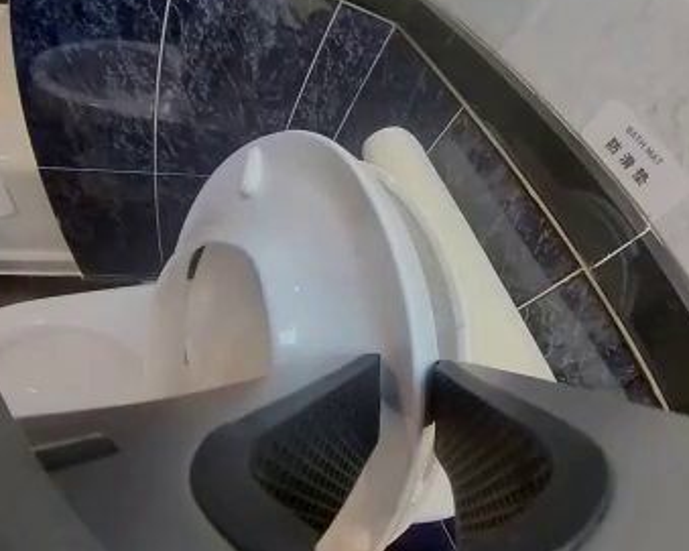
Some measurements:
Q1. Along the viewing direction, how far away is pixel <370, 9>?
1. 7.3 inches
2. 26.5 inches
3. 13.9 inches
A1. 3

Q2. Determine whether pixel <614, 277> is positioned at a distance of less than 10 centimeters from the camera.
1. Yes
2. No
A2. 2

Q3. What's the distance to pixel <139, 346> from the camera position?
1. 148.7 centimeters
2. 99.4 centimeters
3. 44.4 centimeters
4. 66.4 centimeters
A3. 3

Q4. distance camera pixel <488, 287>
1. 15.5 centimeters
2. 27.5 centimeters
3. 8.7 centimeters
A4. 2

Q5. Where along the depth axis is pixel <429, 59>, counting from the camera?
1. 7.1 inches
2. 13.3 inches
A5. 2

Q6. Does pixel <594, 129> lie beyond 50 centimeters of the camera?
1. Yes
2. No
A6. 2

